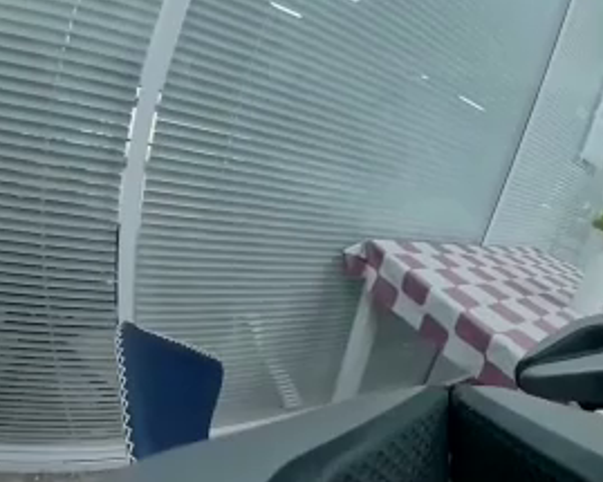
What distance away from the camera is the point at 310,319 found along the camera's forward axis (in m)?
1.022

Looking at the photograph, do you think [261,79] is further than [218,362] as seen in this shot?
Yes

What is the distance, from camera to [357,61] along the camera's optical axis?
762 mm

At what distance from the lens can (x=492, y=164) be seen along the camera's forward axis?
104.2cm

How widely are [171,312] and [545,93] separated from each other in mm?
1439

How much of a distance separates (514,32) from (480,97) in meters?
0.277

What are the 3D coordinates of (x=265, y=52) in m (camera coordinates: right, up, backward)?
(-0.098, 0.391, -0.696)

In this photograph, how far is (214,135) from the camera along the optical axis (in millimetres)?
737

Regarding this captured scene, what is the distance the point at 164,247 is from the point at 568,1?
5.231 feet

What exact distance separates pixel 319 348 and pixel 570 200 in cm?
143.2

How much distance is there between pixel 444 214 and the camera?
105.4cm

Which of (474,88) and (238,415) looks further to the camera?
(238,415)

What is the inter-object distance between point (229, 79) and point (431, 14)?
0.549 metres

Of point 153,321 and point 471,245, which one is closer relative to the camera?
point 153,321

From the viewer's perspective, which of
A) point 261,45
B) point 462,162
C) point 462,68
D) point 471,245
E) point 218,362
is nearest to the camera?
point 218,362

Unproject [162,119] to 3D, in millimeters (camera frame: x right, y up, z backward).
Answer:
(-287, 231, -692)

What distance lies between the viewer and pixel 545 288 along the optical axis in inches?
33.76

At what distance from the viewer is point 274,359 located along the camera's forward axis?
40.67 inches

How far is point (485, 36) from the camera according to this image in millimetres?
823

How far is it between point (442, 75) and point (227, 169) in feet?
2.073

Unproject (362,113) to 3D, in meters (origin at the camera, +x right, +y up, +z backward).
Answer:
(0.137, 0.324, -0.821)

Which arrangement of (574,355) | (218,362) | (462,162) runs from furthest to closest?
(462,162) > (218,362) > (574,355)

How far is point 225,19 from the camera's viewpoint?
0.642 meters
